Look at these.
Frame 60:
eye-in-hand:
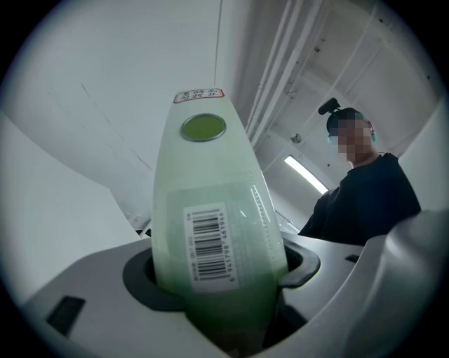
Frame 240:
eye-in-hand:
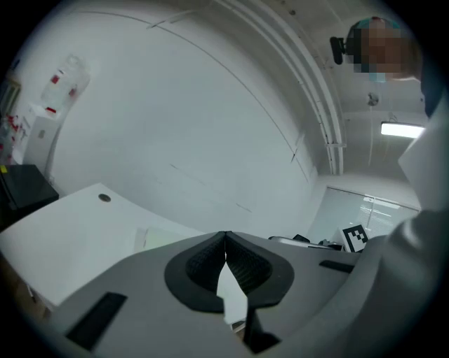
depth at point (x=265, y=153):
114 cm
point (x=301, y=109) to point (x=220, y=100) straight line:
162 cm
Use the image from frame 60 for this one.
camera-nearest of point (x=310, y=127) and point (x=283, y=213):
point (x=310, y=127)
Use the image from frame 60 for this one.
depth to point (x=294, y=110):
179 cm
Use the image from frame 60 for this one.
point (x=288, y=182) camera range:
278 cm
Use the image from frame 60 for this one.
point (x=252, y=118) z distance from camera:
157 cm
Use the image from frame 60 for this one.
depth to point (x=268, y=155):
290 cm
